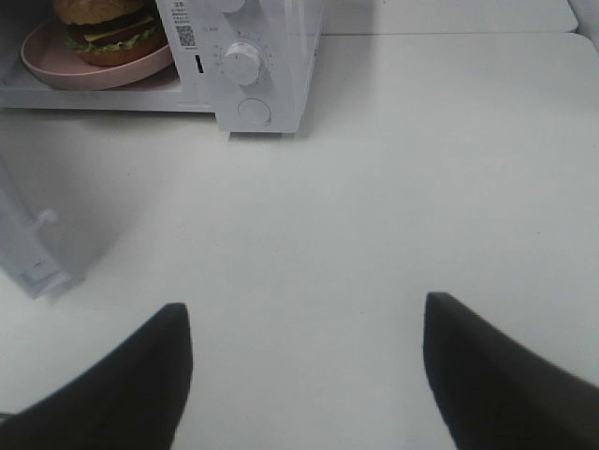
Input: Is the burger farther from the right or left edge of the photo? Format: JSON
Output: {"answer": "right"}
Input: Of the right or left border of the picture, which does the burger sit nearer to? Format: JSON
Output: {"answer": "left"}
